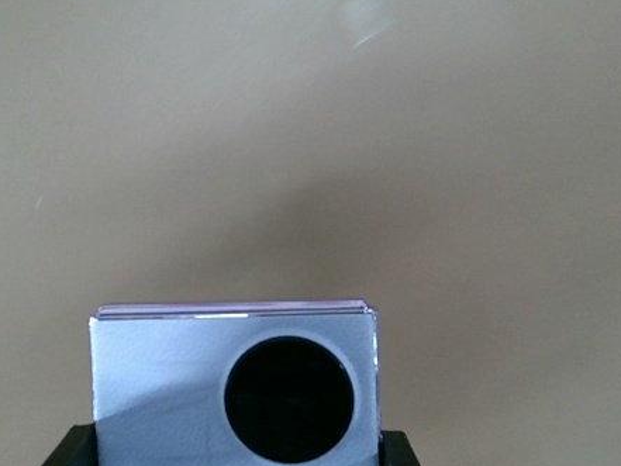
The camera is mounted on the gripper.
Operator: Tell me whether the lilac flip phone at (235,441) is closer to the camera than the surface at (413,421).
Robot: Yes
